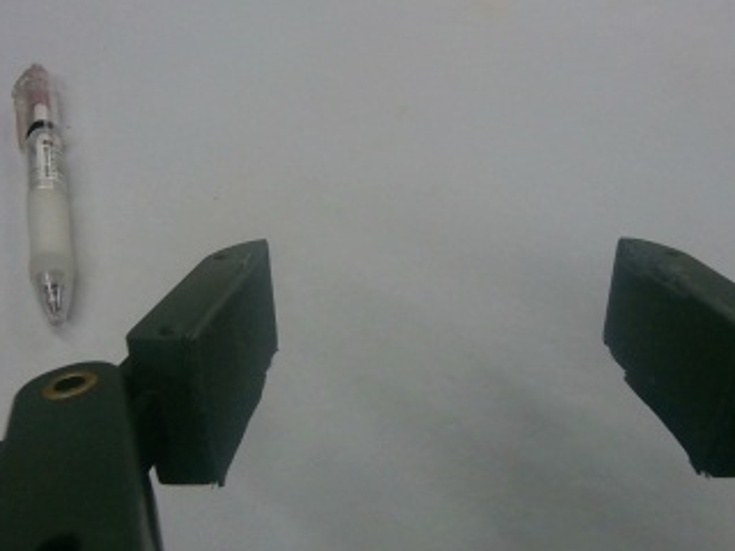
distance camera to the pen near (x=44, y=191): 6.9 inches
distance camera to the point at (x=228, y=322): 3.1 inches
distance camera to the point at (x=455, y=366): 5.2 inches
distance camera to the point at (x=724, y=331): 2.7 inches
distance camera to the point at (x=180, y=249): 6.6 inches
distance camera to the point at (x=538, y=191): 6.7 inches
